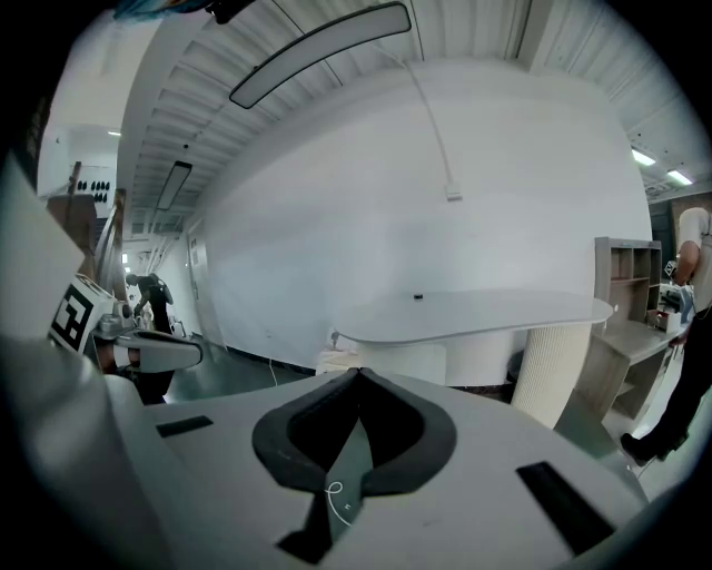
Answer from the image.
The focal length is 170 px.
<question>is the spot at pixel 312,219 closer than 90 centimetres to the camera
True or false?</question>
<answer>False.</answer>
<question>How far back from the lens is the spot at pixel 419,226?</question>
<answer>About 92.9 centimetres.</answer>
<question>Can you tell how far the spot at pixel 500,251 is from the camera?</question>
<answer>About 76.8 centimetres.</answer>
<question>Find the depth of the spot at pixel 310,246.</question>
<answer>About 123.8 centimetres.</answer>
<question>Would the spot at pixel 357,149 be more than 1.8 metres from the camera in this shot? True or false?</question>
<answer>False.</answer>
